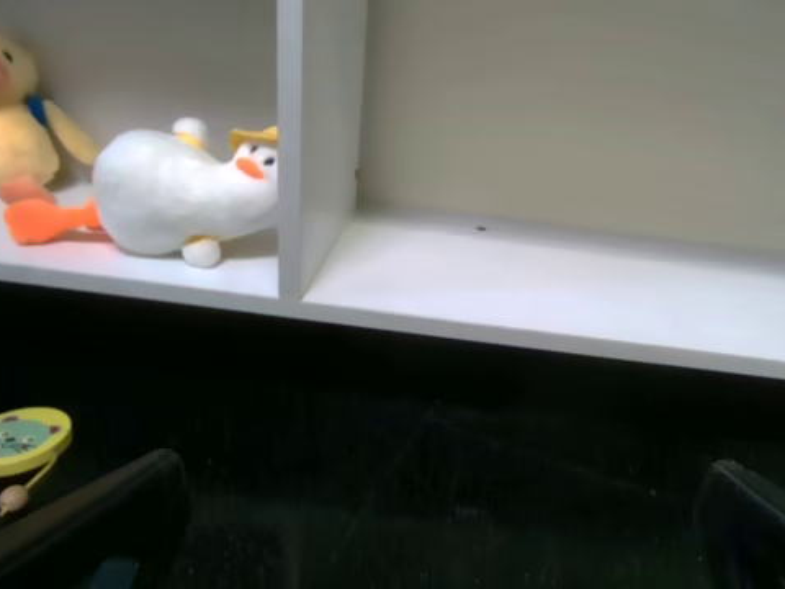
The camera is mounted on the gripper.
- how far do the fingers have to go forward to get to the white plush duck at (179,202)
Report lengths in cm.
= 23.4
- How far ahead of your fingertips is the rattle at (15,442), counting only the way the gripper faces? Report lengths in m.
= 0.154
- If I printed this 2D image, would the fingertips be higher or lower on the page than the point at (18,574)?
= Higher
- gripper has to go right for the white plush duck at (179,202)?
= No
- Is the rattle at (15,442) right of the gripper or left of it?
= left
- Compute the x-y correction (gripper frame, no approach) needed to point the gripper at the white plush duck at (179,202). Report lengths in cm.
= left by 16.4; down by 2.7
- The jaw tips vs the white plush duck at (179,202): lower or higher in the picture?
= Lower
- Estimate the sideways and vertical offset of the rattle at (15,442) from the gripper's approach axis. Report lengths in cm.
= left by 25.1; down by 14.5
